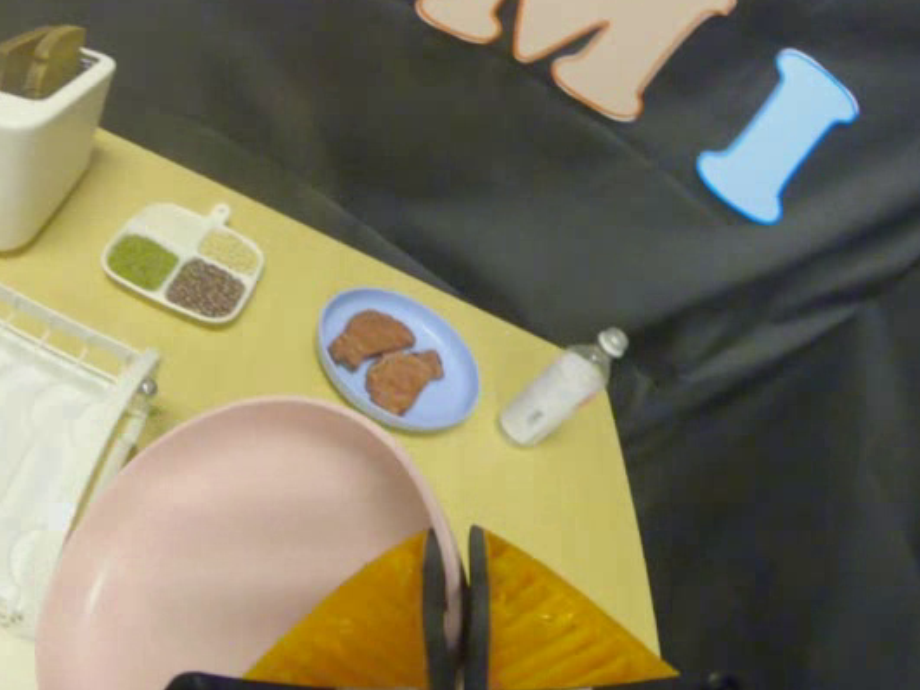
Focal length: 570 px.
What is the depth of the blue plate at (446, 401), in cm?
70.2
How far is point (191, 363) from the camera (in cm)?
52.4
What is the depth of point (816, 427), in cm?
86.9
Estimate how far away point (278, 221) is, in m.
0.747
